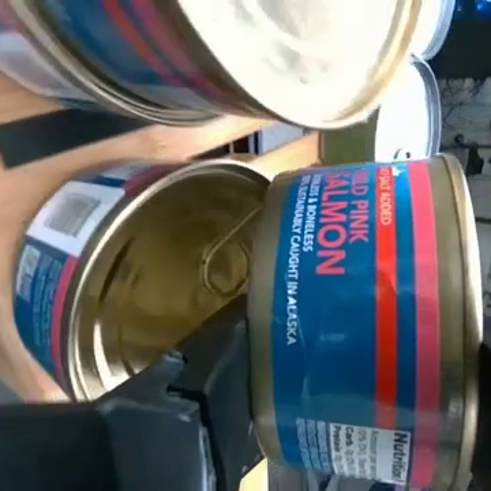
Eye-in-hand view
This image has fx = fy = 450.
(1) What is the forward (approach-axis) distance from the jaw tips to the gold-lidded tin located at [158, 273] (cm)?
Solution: 1.0 cm
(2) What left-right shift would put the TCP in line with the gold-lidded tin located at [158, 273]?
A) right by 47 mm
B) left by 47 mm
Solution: B) left by 47 mm
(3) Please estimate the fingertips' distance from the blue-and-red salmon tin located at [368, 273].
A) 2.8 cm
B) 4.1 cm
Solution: A) 2.8 cm
